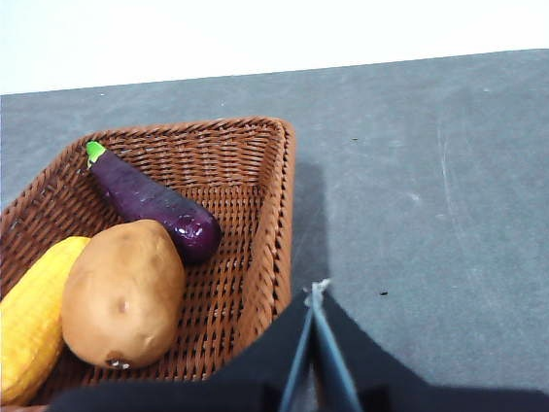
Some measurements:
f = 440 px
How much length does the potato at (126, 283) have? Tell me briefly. I'd put the potato at (126, 283) at 8.2 centimeters.
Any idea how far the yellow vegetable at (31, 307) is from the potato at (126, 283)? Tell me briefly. approx 5.4 centimeters
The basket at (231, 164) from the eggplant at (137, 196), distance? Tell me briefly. Straight line: 10.1 centimeters.
